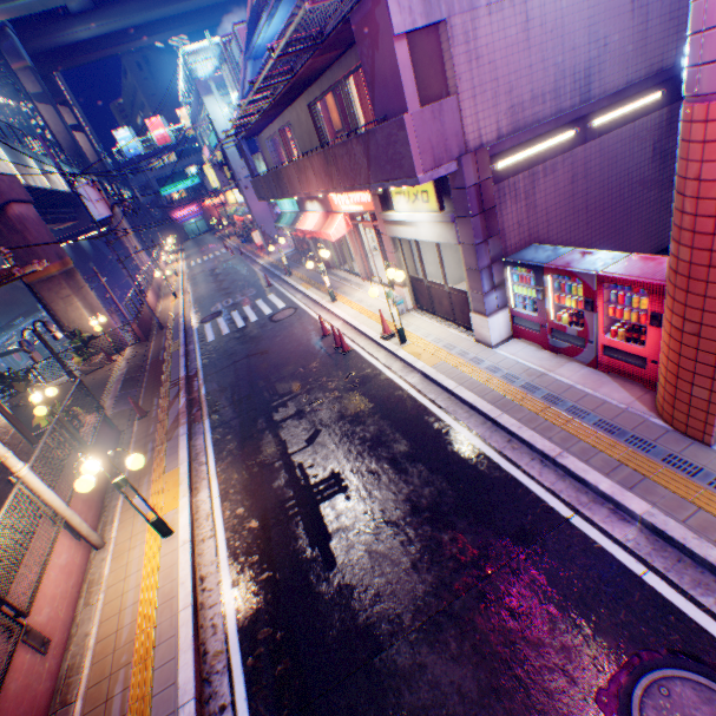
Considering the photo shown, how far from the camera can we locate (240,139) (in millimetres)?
18899

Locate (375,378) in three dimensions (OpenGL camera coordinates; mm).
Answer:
(475, -568, -10430)

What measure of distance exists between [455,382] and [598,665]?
545 cm

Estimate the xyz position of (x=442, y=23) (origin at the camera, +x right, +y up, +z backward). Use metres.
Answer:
(1.47, 5.81, -6.71)

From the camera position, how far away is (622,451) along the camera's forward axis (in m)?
5.97

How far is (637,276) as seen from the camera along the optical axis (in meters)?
6.19

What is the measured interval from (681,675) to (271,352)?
12.8 metres

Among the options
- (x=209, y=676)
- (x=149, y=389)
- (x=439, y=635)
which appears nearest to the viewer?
(x=439, y=635)

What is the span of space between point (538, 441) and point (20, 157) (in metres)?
32.0

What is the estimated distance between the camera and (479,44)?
7.00 meters

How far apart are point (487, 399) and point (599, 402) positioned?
197 cm

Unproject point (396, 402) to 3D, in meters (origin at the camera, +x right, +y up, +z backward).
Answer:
(0.93, -1.10, -9.18)

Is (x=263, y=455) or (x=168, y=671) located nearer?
(x=168, y=671)

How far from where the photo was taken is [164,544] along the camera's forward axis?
7301 mm

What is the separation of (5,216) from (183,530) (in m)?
17.9

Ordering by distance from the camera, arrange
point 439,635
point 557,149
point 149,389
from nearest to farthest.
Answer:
point 439,635
point 557,149
point 149,389

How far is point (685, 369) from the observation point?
5380 millimetres

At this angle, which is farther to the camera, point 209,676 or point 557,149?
point 557,149

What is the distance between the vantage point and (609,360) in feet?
23.8

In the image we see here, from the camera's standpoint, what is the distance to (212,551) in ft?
23.1

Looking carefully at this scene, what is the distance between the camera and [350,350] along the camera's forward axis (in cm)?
1227

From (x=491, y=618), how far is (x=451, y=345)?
21.8 feet
